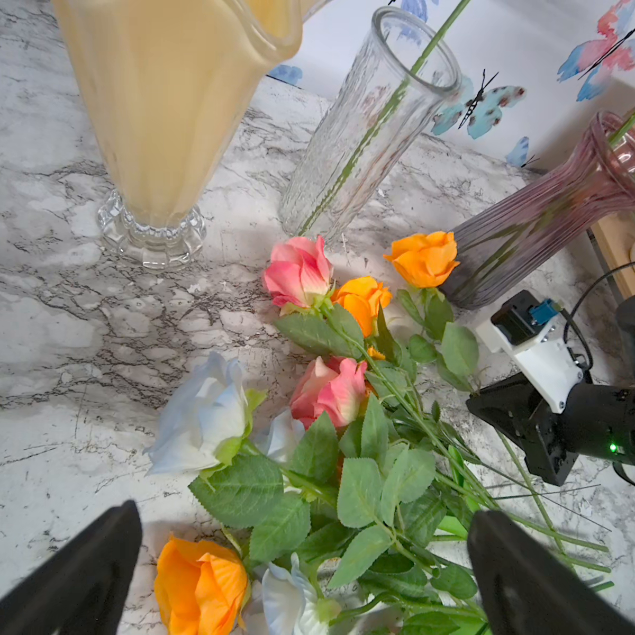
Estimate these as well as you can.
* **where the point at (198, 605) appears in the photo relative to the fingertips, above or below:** Below.
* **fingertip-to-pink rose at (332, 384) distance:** 171 mm.
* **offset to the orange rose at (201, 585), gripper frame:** Left by 61 mm, down by 140 mm and forward by 62 mm.
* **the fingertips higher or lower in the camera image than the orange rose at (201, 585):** Higher.
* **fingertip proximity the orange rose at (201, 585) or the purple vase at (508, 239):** The orange rose.
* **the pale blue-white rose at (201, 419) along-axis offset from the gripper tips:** 88 mm.
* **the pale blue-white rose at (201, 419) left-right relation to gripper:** Left.
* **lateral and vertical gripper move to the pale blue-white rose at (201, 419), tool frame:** Left by 55 mm and down by 43 mm.
